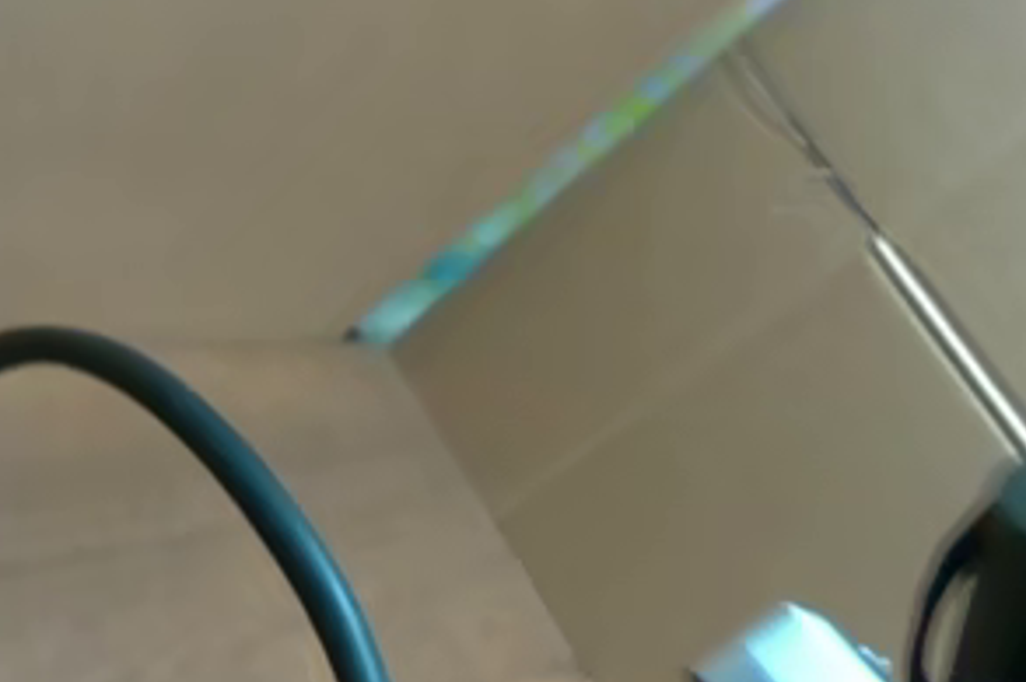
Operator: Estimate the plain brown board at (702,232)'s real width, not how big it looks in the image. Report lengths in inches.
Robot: 7.8 inches
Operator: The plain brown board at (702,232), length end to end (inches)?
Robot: 16.8 inches
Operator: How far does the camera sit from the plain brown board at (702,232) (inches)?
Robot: 39.7 inches
